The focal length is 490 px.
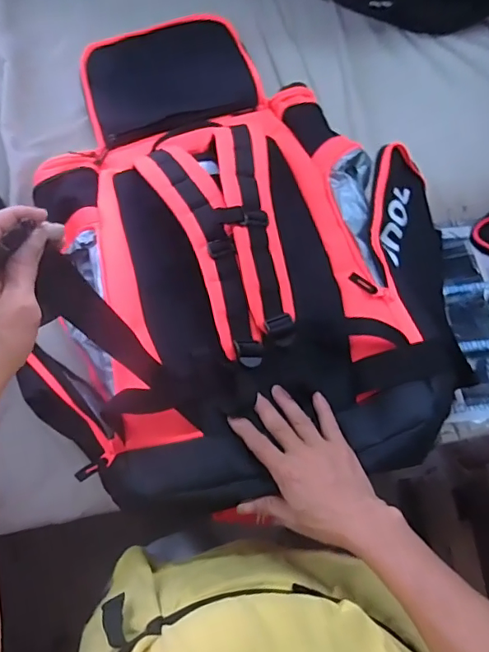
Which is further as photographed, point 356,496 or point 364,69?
point 364,69

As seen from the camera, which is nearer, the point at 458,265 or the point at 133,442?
the point at 133,442

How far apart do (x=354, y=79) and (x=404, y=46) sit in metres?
0.122

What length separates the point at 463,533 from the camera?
1207mm

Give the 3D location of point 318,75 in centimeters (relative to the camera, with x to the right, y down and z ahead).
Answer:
(12.6, -43.6, 86.5)

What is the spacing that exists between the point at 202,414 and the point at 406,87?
0.689m

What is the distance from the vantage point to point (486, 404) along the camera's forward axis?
2.277 feet

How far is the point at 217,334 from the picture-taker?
0.560 meters

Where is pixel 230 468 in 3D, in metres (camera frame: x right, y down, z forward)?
(-0.016, 0.147, 0.514)

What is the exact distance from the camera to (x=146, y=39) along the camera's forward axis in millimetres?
859

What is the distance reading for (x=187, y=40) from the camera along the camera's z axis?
0.868 meters

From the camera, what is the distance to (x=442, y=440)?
2.251ft

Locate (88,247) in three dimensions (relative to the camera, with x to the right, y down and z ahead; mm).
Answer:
(-217, -109, 670)

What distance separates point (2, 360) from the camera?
32.6cm

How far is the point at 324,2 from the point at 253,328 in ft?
2.362

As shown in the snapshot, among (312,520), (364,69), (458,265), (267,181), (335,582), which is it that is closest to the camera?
(312,520)

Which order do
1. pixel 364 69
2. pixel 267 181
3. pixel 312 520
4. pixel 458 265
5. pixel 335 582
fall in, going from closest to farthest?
1. pixel 312 520
2. pixel 335 582
3. pixel 267 181
4. pixel 458 265
5. pixel 364 69

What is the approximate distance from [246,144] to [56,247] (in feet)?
1.086

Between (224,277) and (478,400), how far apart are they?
396 mm

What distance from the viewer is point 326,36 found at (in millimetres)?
892

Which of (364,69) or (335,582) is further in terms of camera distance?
(364,69)

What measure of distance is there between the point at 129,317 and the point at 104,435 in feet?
0.471

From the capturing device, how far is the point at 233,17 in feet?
2.960
